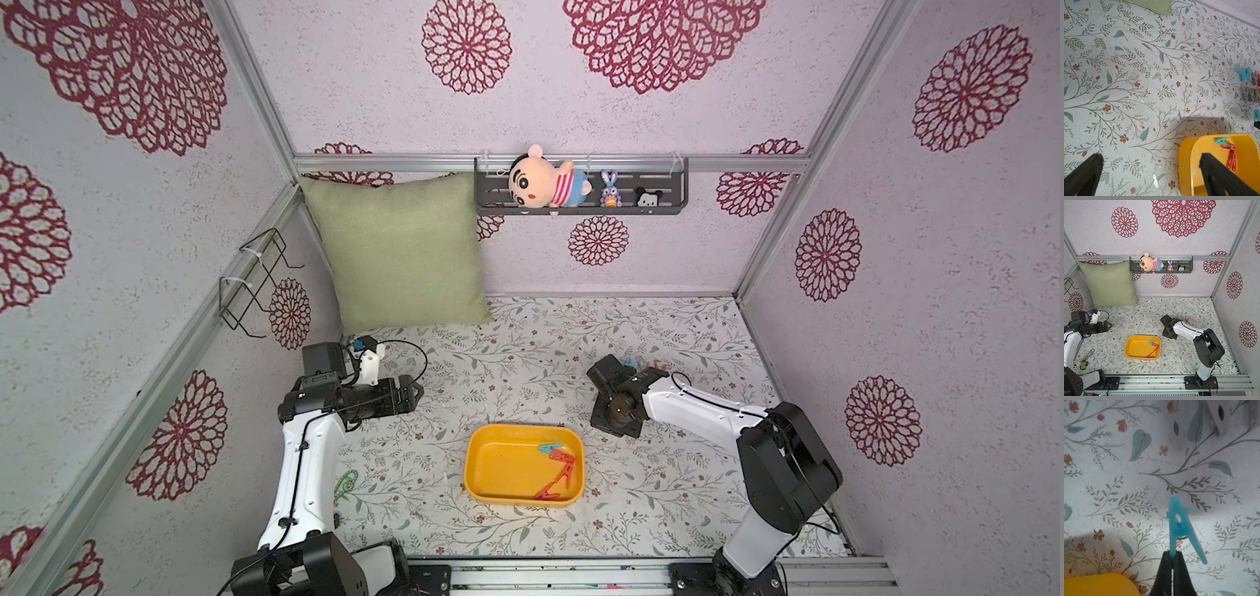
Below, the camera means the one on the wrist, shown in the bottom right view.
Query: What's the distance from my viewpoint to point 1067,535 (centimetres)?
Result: 16.9 centimetres.
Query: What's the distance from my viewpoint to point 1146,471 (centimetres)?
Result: 12.4 centimetres.
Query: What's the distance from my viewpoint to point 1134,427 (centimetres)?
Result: 11.7 centimetres.
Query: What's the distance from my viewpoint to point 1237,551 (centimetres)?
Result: 12.3 centimetres.
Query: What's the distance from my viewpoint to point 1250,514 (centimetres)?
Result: 11.1 centimetres.
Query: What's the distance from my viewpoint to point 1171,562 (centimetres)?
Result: 8.1 centimetres.
